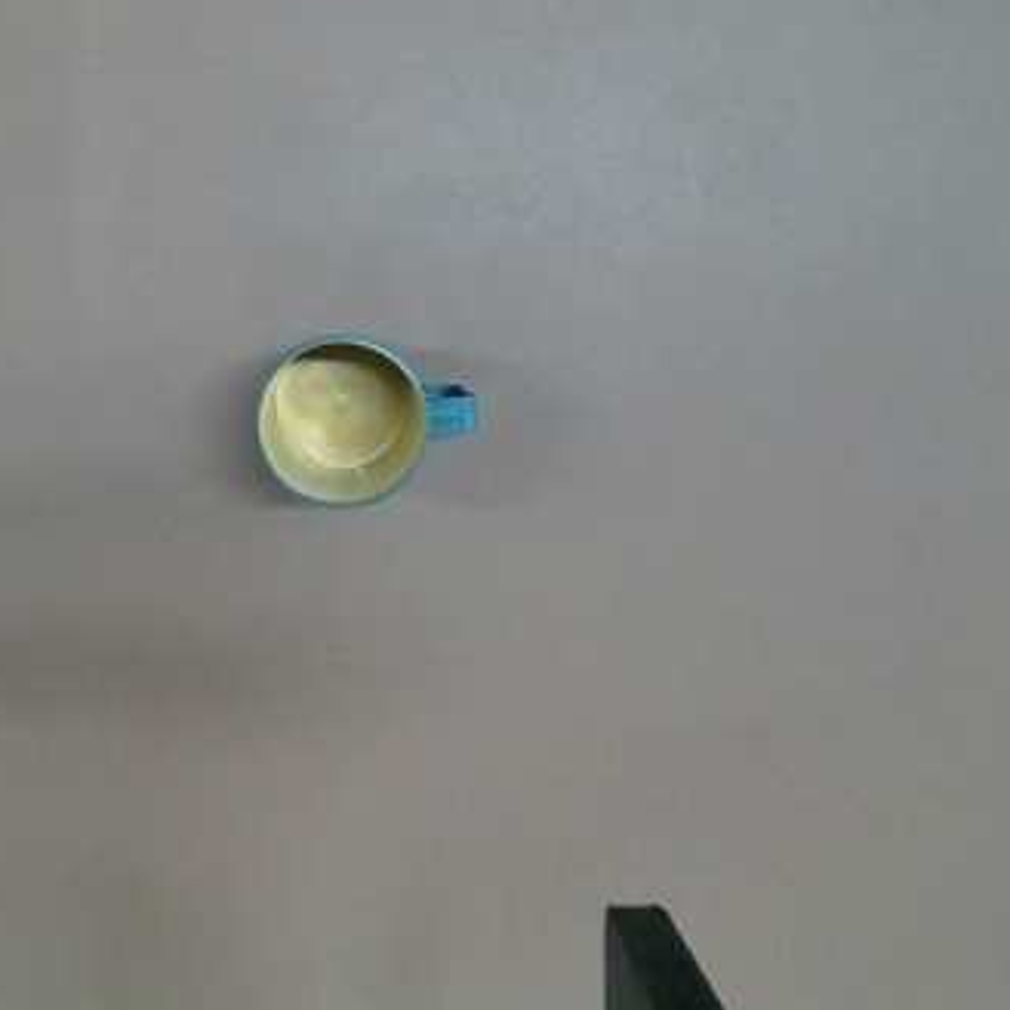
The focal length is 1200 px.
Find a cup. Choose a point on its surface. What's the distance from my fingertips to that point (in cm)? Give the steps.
Where the fingertips would meet: pixel (255, 931), depth ≈ 16.4 cm
Cup: pixel (349, 423), depth ≈ 63.7 cm
Forward = object depth − fingertip depth = 63.7 − 16.4 = 47.3 cm
Right of the fingertips ≈ 1.9 cm
Down from the fingertips ≈ -9.9 cm
Total distance = √(forward² + right² + down²) = √(47.3² + 1.9² + (-9.9)²) = 48.4 cm
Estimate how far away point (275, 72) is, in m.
0.623
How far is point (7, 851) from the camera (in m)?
0.702
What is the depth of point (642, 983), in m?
0.129
